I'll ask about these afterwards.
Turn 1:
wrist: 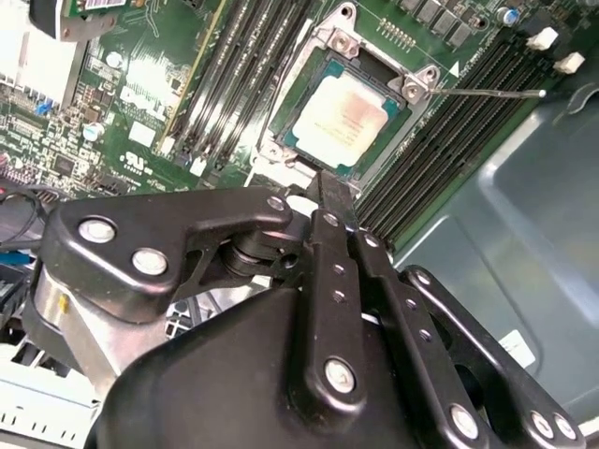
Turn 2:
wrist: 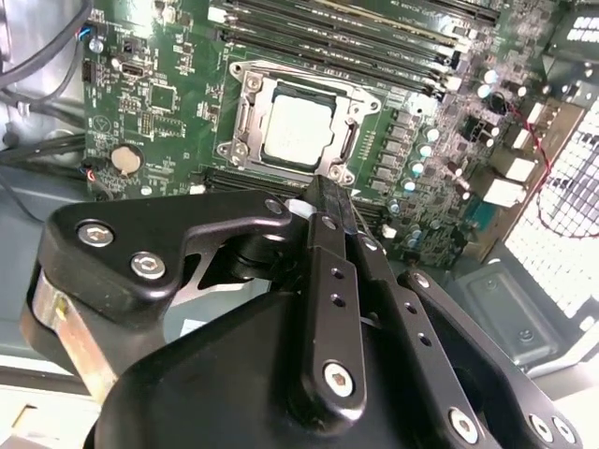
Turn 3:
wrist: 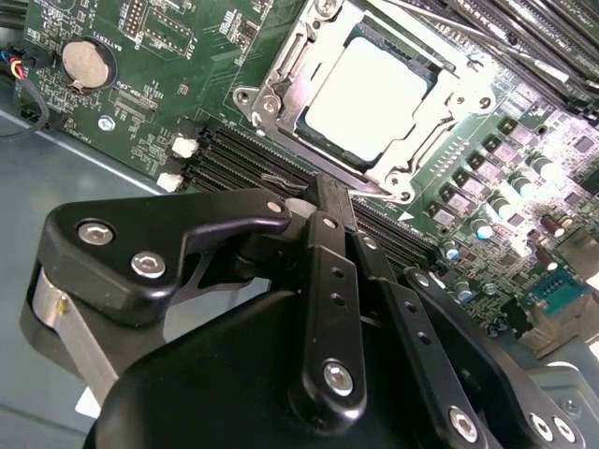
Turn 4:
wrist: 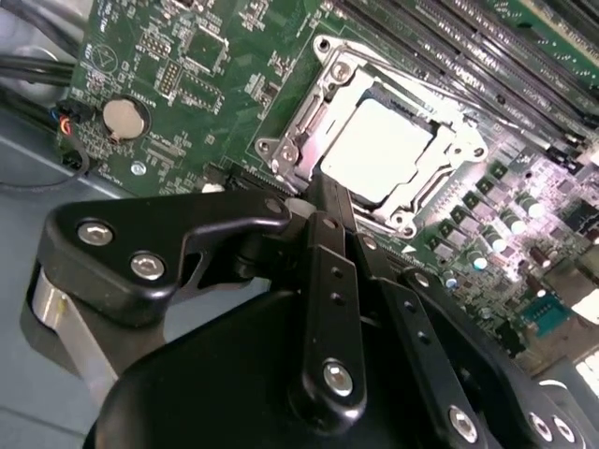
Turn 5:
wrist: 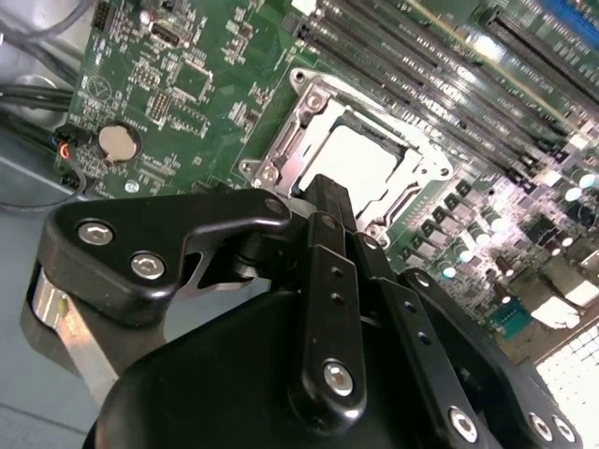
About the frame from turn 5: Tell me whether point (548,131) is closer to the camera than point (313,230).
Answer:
no
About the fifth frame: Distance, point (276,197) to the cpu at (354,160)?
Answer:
0.089 metres
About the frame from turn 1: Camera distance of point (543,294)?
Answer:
0.157 metres
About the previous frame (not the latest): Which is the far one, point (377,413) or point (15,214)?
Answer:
point (15,214)
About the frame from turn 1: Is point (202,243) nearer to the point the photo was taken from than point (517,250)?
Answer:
yes
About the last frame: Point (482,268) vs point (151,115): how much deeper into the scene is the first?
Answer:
0.042 metres
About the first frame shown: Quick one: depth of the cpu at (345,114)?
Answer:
0.203 metres
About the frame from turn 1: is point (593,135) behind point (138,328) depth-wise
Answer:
yes
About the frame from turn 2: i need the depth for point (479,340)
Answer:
0.100 metres
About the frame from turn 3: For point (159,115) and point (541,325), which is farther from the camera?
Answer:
point (541,325)
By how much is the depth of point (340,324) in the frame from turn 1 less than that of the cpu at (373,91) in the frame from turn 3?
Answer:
0.084 metres
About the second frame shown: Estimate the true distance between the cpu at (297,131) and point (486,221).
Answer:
0.162 metres
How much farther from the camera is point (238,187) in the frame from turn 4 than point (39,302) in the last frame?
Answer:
0.120 metres
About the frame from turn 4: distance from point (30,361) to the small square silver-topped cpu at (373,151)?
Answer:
0.159 metres
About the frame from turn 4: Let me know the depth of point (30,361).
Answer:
0.115 metres
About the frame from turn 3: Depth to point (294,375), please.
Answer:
0.063 metres
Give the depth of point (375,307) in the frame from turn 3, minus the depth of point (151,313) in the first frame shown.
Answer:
0.026 metres
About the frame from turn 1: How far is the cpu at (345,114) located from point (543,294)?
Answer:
0.128 metres
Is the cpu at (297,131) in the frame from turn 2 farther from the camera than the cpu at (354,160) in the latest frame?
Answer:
yes
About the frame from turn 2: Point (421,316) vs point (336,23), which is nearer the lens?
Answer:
point (421,316)
